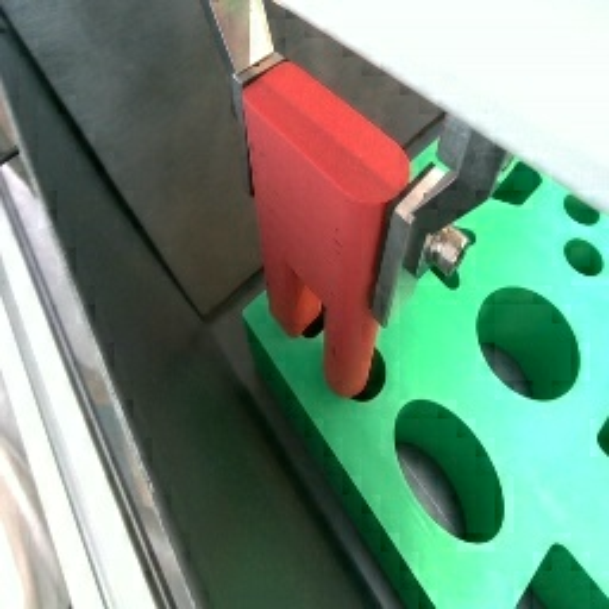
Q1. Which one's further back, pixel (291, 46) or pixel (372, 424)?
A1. Pixel (291, 46).

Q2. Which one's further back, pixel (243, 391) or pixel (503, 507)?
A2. Pixel (243, 391).

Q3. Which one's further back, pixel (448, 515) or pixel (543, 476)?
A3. Pixel (448, 515).

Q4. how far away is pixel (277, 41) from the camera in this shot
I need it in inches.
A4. 10.6 inches.

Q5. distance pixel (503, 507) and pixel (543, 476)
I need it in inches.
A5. 0.9 inches.

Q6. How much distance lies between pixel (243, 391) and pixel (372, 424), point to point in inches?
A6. 3.7 inches.

